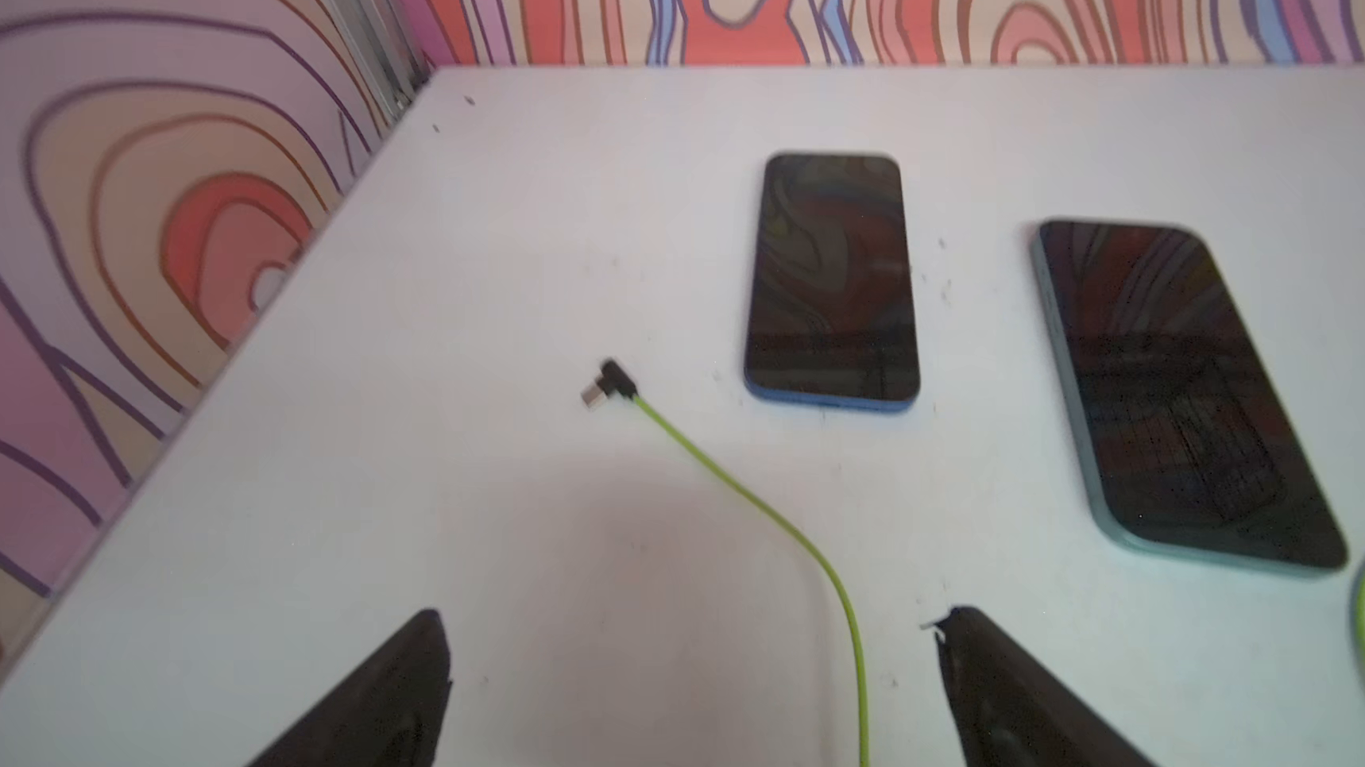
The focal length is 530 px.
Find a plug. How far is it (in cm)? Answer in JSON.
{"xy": [614, 383], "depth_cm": 22.2}
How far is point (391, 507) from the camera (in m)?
0.200
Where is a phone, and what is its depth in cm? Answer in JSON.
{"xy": [1196, 472], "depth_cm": 18.0}
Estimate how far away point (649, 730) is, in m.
0.156
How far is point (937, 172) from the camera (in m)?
0.290
